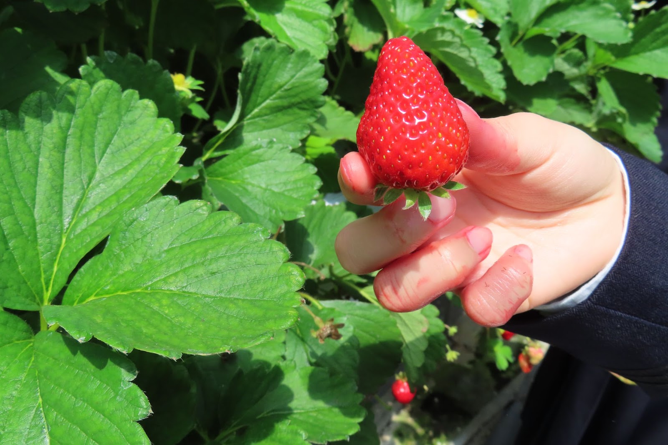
Input: Not the pixel distance, the real one: how far is the green strawberry leaf at pixel (182, 284) from the white shirt cuff at pixel (600, 275)? [centimeters]
Output: 20 cm
Input: the green strawberry leaf at pixel (182, 284) vs the green calyx at pixel (415, 195), which is bigger irl
Output: The green strawberry leaf
Input: Who's closer to the camera, the white shirt cuff at pixel (600, 275) or the green calyx at pixel (415, 195)?
Output: The green calyx
Input: How far away does the green strawberry leaf at pixel (182, 284) sit from the point where this was shot? [centimeters]
Output: 21 cm
